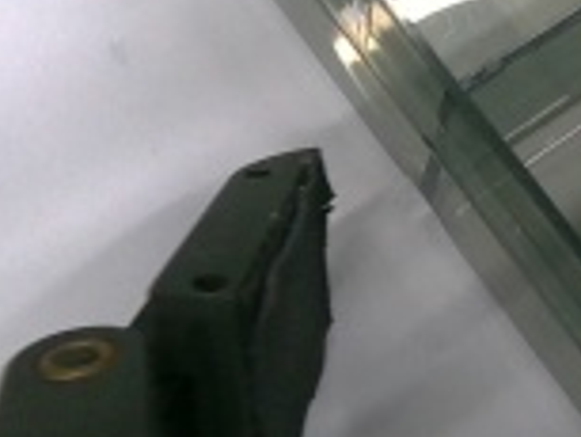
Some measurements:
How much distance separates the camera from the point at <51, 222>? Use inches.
It's roughly 4.6 inches from the lens.

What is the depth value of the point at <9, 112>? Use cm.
Roughly 12.1 centimeters from the viewpoint.

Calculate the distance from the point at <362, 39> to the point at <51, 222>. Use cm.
Best guess: 5.5 centimeters.

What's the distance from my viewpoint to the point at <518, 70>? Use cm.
Around 7.9 centimeters.

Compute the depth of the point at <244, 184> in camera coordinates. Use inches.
Roughly 3.4 inches from the viewpoint.

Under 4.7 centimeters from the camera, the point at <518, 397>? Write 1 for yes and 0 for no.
0

